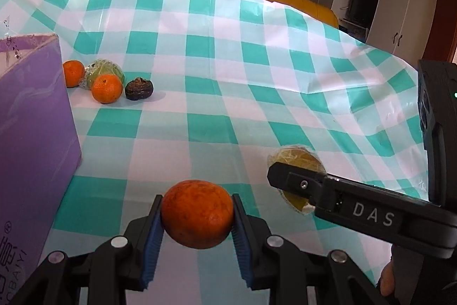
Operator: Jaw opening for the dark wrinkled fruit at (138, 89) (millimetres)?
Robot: I'd put it at 40 millimetres.
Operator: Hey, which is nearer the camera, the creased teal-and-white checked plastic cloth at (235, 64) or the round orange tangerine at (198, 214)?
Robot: It looks like the round orange tangerine is nearer.
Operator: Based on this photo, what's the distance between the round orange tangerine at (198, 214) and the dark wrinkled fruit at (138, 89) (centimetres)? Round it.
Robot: Around 22 centimetres.
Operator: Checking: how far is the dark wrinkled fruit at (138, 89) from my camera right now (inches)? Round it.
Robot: Around 11 inches.
